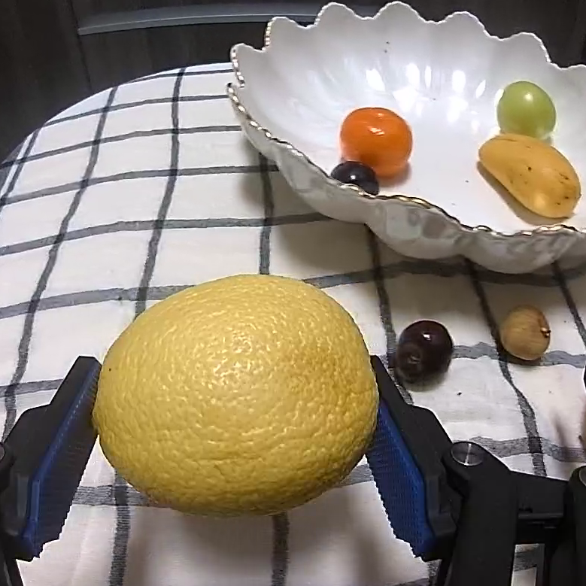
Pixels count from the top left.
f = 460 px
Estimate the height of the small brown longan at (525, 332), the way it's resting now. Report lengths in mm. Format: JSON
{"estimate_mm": 20}
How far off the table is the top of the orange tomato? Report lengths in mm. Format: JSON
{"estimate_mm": 45}
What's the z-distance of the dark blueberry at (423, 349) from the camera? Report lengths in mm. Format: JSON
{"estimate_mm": 175}
